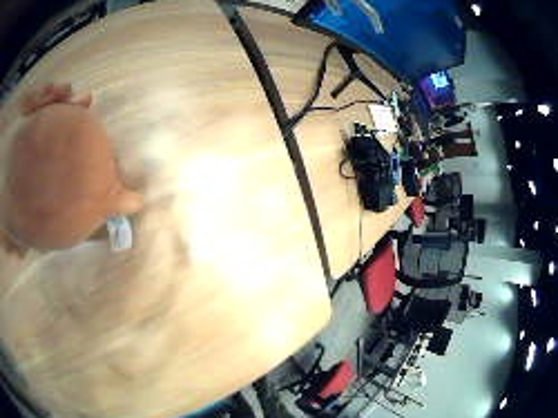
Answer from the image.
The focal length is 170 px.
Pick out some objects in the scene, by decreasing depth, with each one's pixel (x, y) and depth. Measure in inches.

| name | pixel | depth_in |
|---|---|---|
| red object | [418, 211] | 55.7 |
| red object | [378, 280] | 35.9 |
| small white object | [382, 117] | 19.0 |
| small white object | [128, 233] | 5.3 |

